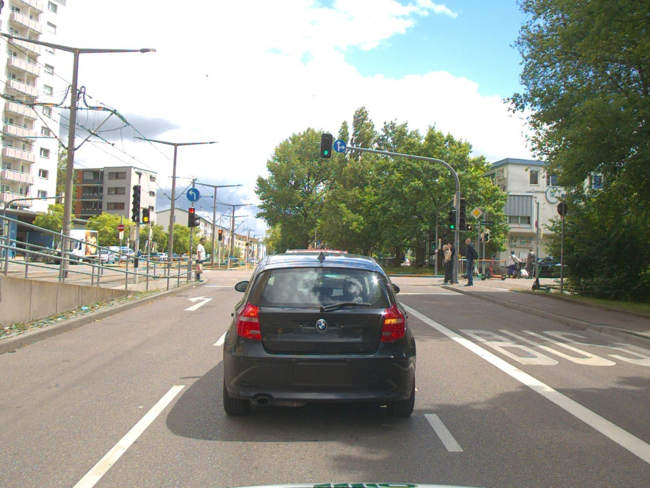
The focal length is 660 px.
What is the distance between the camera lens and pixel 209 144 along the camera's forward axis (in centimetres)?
5316

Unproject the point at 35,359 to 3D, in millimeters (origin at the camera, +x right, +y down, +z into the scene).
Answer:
(-3828, 1451, 8734)

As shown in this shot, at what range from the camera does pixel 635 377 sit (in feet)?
26.0

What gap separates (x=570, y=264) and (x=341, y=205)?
4306cm

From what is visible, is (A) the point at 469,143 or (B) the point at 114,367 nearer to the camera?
(B) the point at 114,367

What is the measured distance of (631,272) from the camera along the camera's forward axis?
65.4 ft

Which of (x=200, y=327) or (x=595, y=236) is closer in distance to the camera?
(x=200, y=327)

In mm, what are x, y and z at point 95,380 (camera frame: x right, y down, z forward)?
(-2575, 1461, 7399)

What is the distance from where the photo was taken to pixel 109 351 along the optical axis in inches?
368

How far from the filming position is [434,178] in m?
67.6

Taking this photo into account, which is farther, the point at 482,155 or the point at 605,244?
the point at 482,155

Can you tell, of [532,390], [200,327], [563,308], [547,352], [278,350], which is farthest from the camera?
[563,308]

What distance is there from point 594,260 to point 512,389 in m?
15.8

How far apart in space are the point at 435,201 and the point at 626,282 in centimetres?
3974

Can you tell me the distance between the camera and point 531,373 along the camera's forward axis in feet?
26.7

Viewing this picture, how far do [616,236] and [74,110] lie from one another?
22.2m

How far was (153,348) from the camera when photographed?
9.65 metres

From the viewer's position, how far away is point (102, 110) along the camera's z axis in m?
28.7

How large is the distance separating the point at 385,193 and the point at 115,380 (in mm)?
51850

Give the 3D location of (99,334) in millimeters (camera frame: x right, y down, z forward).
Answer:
(-3768, 1444, 11026)

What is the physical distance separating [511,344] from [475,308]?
273 inches

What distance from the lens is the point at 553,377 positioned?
7886 millimetres

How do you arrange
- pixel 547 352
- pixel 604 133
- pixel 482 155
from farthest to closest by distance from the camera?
pixel 482 155 → pixel 604 133 → pixel 547 352
